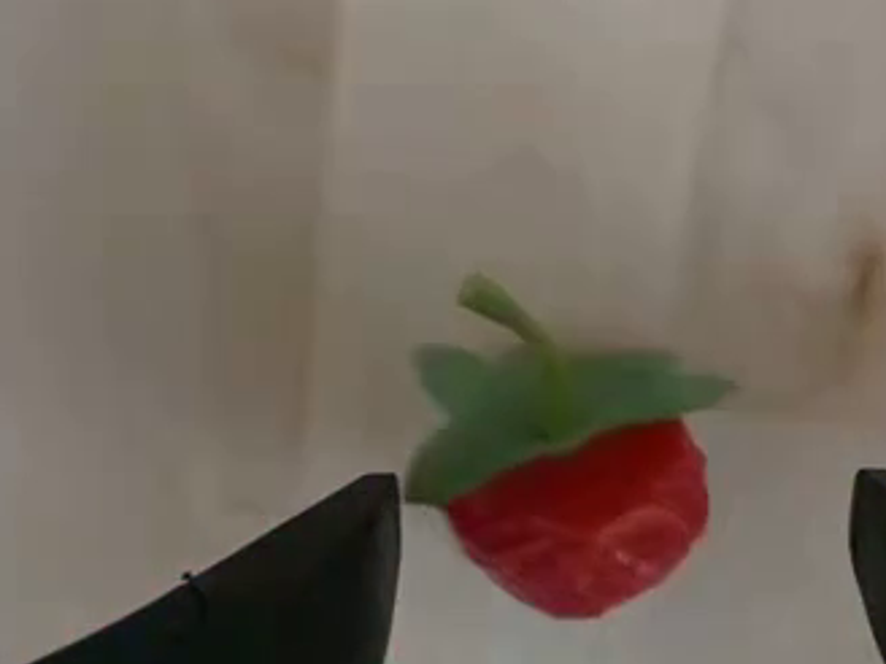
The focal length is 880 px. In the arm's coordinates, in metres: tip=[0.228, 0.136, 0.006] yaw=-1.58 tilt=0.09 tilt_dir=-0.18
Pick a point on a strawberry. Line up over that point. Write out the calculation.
Strawberry: at (555, 465)
Spot straight below the gripper: (625, 507)
Error right in the image ≈ -0.009 m
Error up in the image ≈ 0.009 m
Image right, in the arm's axes = (cos(yaw), sin(yaw)) = (cos(-1.58), sin(-1.58)) = (-0.009, -1.000)
Image up, in the arm's axes = (-sin(yaw), cos(yaw)) = (1.000, -0.009)
Move = error right × image right + error up × image up = -0.009 × (-0.009, -1.000) + 0.009 × (1.000, -0.009) = (0.009, 0.009) m
Goal = tip + move = (0.228, 0.136) + (0.009, 0.009) = (0.237, 0.145) m
Length of the move = √(0.009² + 0.009²) = 0.013 m
Already lined up (within 0.02 m)? 0.013 < 0.02, so yes
